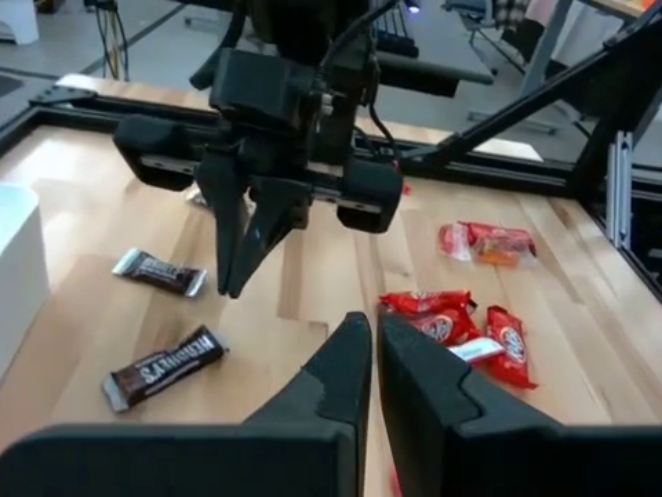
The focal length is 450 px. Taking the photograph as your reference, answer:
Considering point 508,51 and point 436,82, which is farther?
point 508,51

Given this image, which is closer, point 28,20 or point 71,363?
point 71,363

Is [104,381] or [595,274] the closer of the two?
[104,381]

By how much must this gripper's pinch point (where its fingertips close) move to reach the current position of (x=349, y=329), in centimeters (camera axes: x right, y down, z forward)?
(-0.7, -0.3, -1.6)

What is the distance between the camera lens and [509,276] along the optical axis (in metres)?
0.46

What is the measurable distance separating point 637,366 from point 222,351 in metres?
0.36

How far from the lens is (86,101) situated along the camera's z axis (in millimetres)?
583

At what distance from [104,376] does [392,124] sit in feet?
1.84

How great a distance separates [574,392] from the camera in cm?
35.7

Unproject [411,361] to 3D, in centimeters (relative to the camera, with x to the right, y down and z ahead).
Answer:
(1.4, 2.0, 7.8)

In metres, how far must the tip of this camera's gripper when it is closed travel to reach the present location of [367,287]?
0.31

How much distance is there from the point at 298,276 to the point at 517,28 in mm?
4564

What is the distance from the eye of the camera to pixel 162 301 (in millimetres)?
361

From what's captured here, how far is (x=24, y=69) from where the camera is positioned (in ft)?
9.09

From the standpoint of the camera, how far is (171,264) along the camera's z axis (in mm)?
382

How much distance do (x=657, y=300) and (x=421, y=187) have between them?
0.960 feet

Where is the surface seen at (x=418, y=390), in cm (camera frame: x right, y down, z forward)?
(1.4, 2.2, 6.9)

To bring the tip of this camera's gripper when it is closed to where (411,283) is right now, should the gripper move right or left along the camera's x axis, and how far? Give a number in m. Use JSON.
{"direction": "right", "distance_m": 0.067}

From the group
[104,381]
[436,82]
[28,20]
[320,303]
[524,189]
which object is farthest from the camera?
[28,20]

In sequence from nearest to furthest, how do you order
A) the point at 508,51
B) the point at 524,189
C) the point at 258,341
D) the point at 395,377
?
1. the point at 395,377
2. the point at 258,341
3. the point at 524,189
4. the point at 508,51

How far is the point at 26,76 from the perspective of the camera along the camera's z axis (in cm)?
268.7

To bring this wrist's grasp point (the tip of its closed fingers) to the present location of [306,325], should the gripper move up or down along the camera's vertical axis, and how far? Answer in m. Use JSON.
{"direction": "down", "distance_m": 0.043}

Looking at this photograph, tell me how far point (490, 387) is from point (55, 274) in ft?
1.28

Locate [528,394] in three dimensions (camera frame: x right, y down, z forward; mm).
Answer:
(156, 115, 348)

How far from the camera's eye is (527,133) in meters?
3.27

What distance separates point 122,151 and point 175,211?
0.17 m

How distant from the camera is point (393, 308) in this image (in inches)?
15.00
